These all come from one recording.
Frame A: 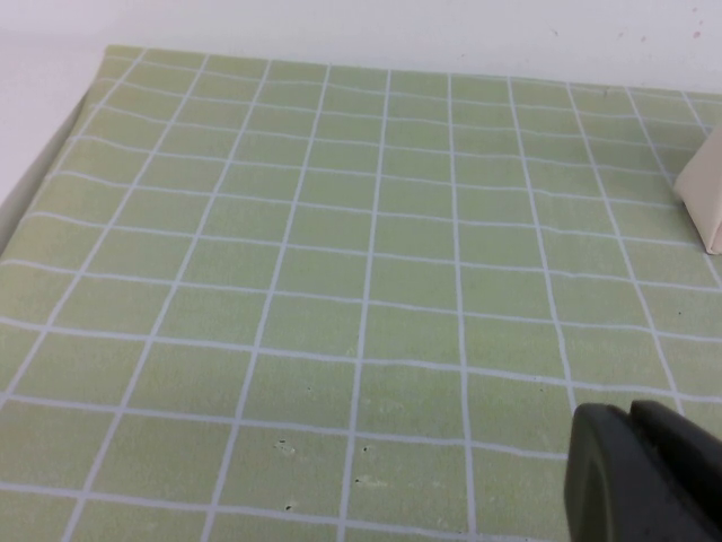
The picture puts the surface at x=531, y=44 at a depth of five hundred seventy millimetres.
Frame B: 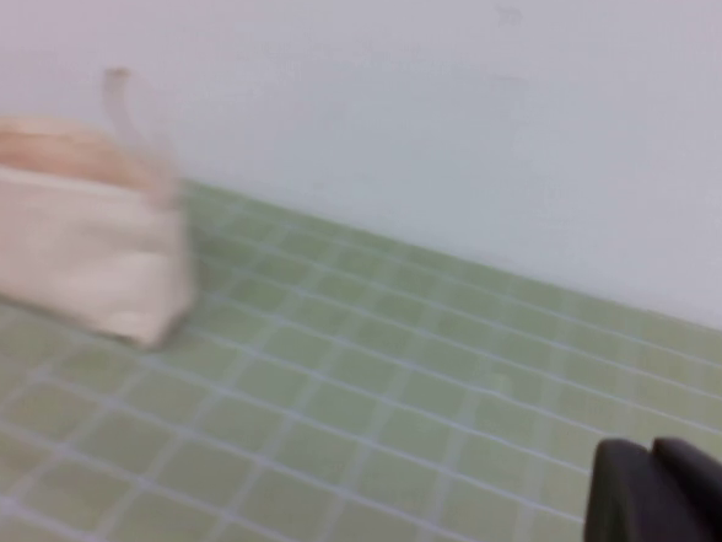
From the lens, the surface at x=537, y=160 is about five hundred seventy-three millimetres away.
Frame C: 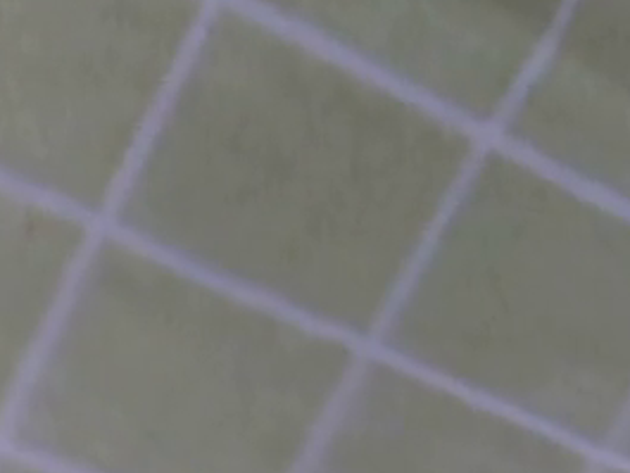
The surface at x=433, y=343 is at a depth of two hundred forty-nine millimetres.
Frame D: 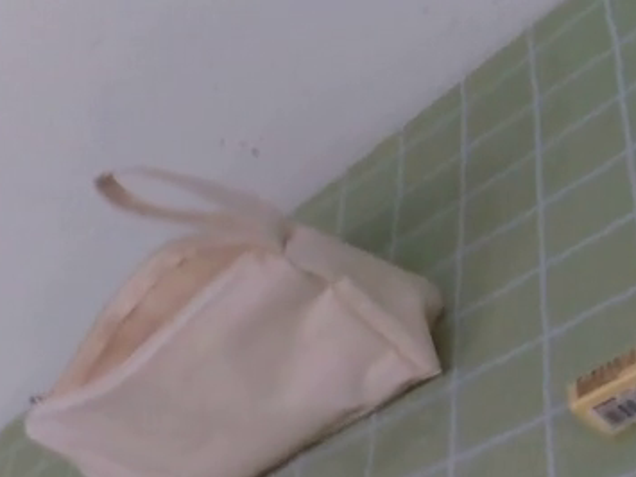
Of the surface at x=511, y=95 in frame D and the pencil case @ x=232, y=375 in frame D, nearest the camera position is the pencil case @ x=232, y=375 in frame D.
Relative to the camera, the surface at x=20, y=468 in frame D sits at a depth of seven hundred eighty-five millimetres.
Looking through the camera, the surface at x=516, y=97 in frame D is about five hundred sixty-four millimetres away.
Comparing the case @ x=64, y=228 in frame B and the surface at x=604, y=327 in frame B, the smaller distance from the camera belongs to the case @ x=64, y=228 in frame B.
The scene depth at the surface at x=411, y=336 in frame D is four hundred fifty-two millimetres.
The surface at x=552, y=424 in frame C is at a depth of two hundred fifty-eight millimetres.
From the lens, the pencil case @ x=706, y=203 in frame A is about four hundred five millimetres away.
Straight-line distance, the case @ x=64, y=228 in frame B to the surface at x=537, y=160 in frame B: three hundred forty-three millimetres.
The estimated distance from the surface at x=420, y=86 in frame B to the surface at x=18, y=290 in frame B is three hundred nineteen millimetres.
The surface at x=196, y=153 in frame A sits four hundred sixty-one millimetres from the camera.
